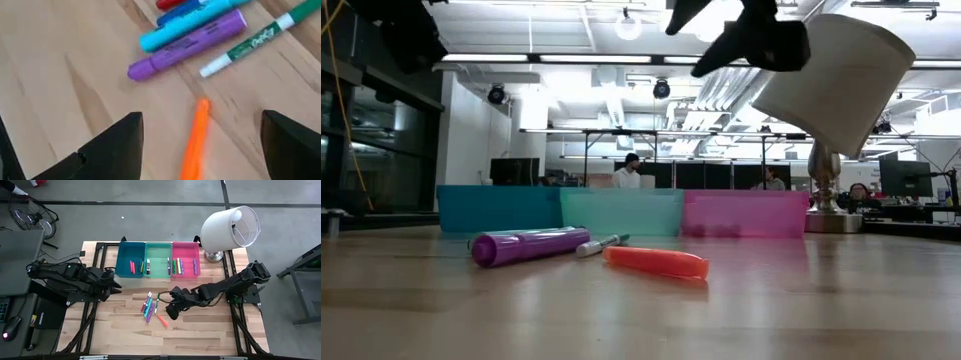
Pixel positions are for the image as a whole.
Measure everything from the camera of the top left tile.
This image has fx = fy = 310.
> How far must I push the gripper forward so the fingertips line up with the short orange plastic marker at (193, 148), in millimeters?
133 millimeters
